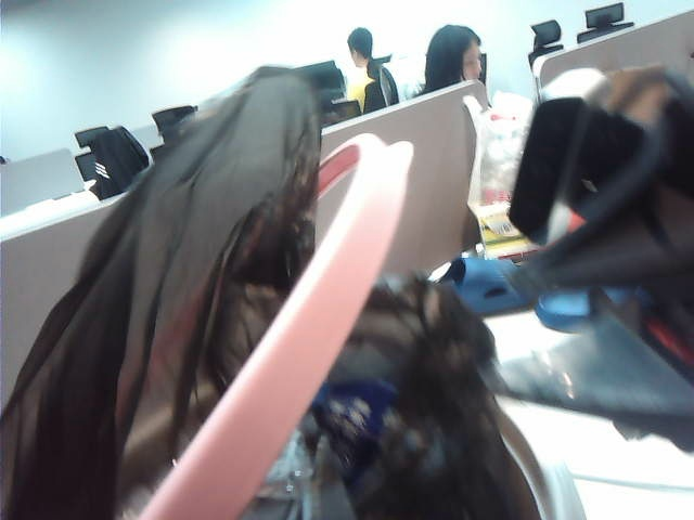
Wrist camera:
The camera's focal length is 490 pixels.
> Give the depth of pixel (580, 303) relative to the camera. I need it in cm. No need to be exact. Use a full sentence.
From where the picture was taken, pixel (580, 303) is about 76 cm away.
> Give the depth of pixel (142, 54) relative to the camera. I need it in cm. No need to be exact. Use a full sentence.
From where the picture was taken, pixel (142, 54) is about 450 cm away.
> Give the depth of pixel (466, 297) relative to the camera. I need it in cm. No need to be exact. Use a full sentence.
From where the picture was taken, pixel (466, 297) is about 82 cm away.
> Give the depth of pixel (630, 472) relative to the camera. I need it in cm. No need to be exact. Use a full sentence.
From where the picture was taken, pixel (630, 472) is about 50 cm away.
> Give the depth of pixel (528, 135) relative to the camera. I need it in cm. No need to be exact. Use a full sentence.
From where the picture was taken, pixel (528, 135) is about 24 cm away.
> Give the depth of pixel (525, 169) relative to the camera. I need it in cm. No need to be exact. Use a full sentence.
From where the picture was taken, pixel (525, 169) is about 24 cm away.
